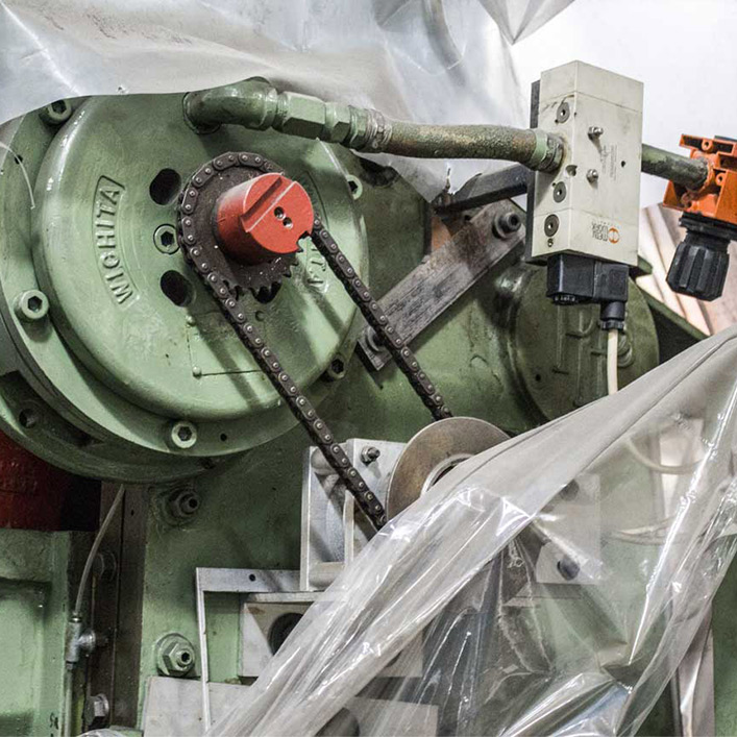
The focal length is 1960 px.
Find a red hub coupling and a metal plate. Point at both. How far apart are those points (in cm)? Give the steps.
Red hub coupling: at (263, 218), depth ~ 156.2 cm
Metal plate: at (437, 457), depth ~ 160.9 cm
Gap in the image plane ~ 23.8 cm
Depth gap = 160.9 - 156.2 = 4.7 cm
Total distance = sqrt(gap in the image plane**2 + depth gap**2) = sqrt(23.8**2 + 4.7**2) = 24.3 cm
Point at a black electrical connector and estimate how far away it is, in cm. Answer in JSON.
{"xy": [590, 285], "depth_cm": 174.5}
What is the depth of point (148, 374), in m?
1.568
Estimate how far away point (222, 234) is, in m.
1.590
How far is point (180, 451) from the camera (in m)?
1.614
